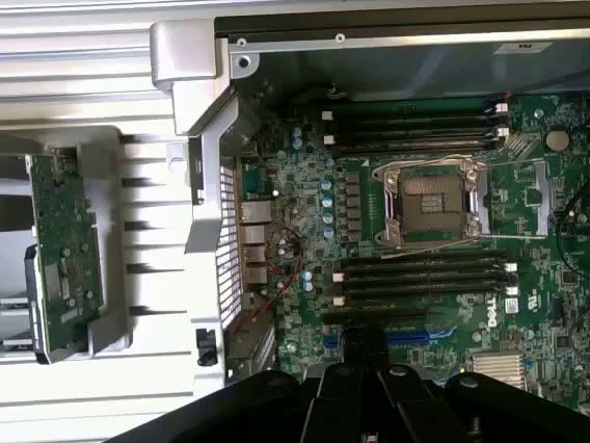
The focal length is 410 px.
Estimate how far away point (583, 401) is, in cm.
36.8
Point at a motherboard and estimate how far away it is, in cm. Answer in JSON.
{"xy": [400, 215], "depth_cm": 36.0}
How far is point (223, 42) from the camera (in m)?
0.210
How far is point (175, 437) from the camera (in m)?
0.078
